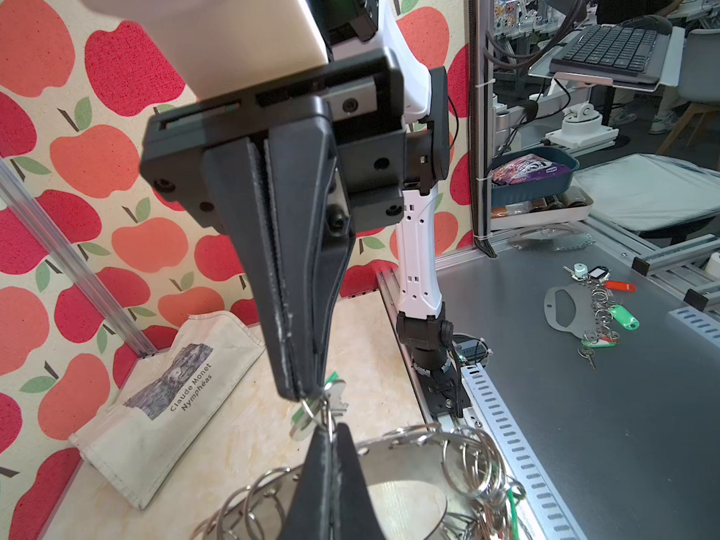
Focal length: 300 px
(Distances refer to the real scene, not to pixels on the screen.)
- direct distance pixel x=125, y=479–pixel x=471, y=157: 0.92 m
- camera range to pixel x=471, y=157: 0.74 m
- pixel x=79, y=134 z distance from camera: 0.57 m
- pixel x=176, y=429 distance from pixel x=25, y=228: 0.56 m
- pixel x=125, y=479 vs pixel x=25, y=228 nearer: pixel x=125, y=479
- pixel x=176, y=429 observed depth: 0.55 m
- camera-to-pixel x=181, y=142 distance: 0.10 m
